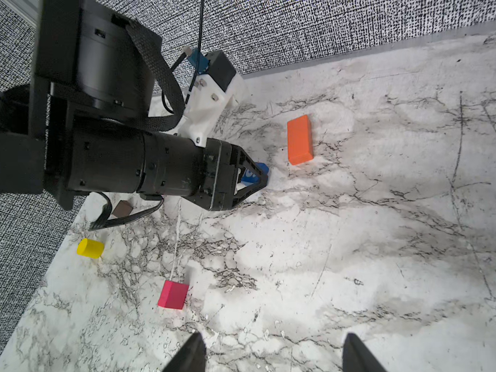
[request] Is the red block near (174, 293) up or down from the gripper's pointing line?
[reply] down
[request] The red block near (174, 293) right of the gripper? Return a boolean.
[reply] false
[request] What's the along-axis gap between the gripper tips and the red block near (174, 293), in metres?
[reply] 0.169 m
